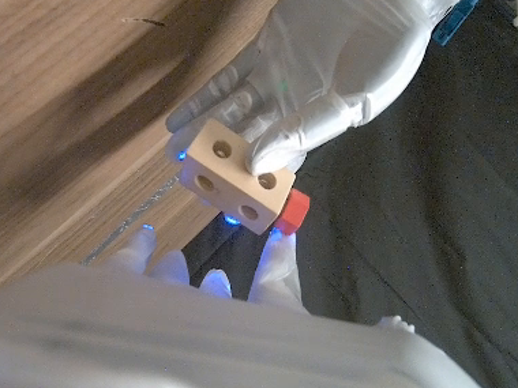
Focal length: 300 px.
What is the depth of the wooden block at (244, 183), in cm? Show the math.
Real size: about 5.6 cm
Edges: (189, 145), (282, 210)
Apparent size = sqrt((282 - 189)^2 + (210 - 145)^2) = 113 px
Depth = focal length * real size / apparent size = 300 * 5.6 / 113 = 14.9 cm
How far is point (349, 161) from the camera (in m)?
0.721
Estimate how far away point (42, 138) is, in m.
0.208
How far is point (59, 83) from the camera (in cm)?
19.1
